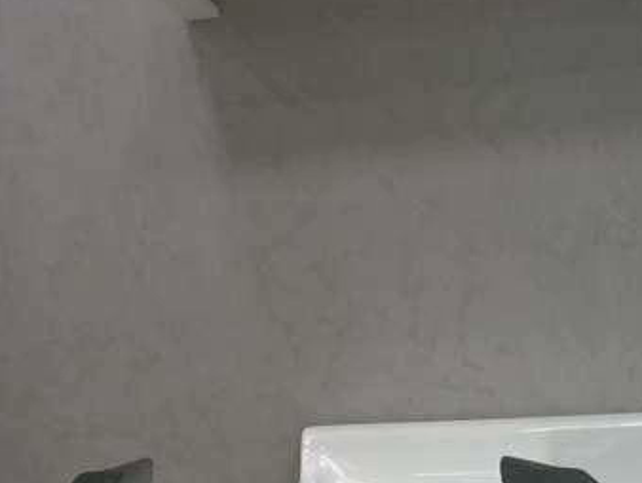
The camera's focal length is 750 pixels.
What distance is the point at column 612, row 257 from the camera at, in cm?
64.7 centimetres
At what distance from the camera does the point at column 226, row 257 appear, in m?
0.676 metres
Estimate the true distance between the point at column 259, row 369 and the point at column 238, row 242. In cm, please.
12.0 centimetres
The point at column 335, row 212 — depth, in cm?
66.4 centimetres
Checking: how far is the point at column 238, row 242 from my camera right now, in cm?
67.4 centimetres
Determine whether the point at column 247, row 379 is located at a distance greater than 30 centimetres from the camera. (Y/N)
Y
